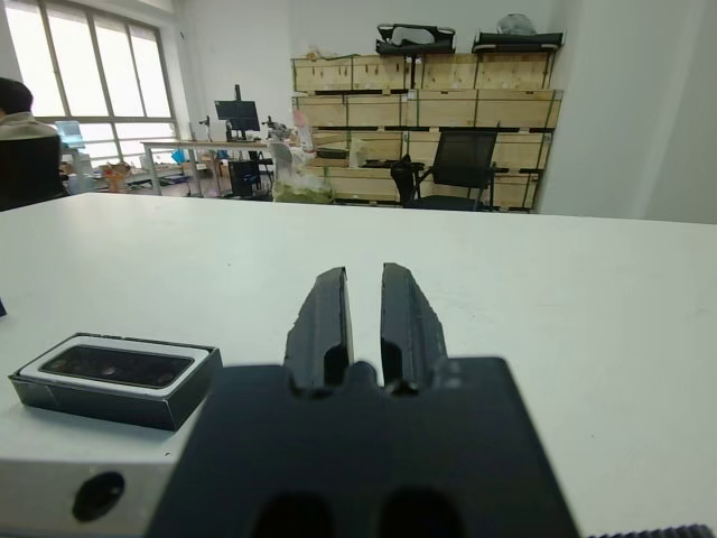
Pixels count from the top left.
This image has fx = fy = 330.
Query: How far into the scene is the box at [113, 382], counting from the camera, in feet? Return JSON.
Result: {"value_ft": 0.6}
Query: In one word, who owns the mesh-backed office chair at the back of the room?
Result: Unknown
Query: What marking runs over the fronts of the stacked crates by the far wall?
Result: Dark vertical straps
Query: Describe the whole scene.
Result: A dark two-fingered gripper reaches over a large white tabletop, with a small open-topped box holding a white-rimmed dark object on the left. Behind the table is a bright room with windows, a desk with a monitor, an office chair and stacked wooden crates. Part of a seated person can be seen at the left edge.
Query: How much more distant than the point at [154, 336] is the point at [462, 98], in feet? Return JSON.
Result: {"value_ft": 6.6}
Query: What is the range offset of the point at [454, 109] behind the point at [155, 420], in feet? Return JSON.
Result: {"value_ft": 7.0}
Query: Between the box at [113, 382] and the point at [34, 64], what's the distance, in feet? Return JSON.
Result: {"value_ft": 14.5}
